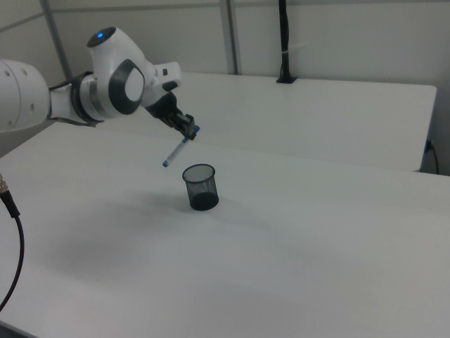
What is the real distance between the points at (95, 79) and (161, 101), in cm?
17.6
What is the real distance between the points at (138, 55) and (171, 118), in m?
0.191
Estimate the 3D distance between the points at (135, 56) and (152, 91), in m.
0.088
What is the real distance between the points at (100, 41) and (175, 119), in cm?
26.3
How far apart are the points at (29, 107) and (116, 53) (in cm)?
26.1
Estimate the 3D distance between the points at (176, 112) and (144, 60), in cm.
15.3
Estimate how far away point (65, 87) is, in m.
0.868
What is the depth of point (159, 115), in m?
1.001
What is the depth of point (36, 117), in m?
0.664
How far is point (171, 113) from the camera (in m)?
1.007
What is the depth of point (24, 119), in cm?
64.4
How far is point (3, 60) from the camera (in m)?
0.634
